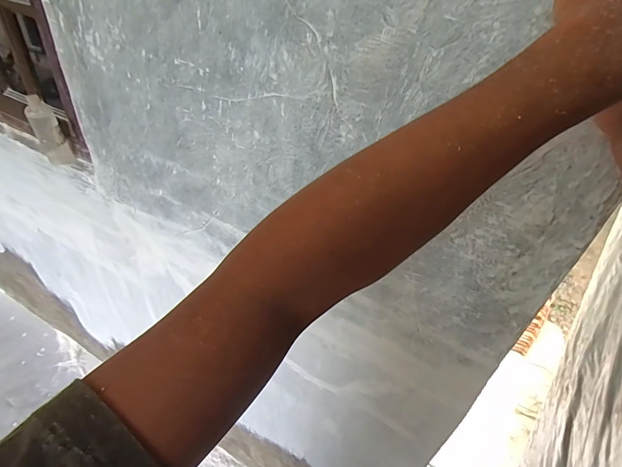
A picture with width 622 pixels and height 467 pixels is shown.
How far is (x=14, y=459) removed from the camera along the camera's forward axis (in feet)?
0.540

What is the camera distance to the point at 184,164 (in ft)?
2.073

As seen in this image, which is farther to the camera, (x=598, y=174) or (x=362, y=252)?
(x=598, y=174)

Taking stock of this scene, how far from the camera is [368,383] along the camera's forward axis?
26.96 inches

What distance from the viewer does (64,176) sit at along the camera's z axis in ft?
2.916

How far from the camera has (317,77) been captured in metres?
0.425

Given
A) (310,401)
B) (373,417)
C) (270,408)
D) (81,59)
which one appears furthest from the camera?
(270,408)

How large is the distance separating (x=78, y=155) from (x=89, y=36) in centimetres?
35.2

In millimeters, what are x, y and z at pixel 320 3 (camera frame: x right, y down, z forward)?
(11, -249, 379)

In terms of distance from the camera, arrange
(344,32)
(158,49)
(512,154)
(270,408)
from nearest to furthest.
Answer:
(512,154) → (344,32) → (158,49) → (270,408)

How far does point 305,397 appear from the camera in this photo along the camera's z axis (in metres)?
0.851

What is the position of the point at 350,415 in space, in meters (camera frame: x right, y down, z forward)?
(0.086, 0.396, 0.786)

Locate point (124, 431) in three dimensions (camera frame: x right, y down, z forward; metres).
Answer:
(-0.089, 0.095, 0.177)

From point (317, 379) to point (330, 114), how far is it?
0.570 metres

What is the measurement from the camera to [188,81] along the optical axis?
52.8cm

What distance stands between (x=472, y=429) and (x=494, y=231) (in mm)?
1478

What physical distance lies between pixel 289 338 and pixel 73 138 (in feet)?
2.680

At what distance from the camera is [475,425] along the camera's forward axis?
153.5 centimetres

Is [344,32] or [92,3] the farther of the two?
[92,3]

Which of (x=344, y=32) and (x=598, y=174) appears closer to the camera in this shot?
(x=598, y=174)

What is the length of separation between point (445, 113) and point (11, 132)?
1.126 m

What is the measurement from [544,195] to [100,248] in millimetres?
1037

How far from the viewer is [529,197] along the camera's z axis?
1.211 feet
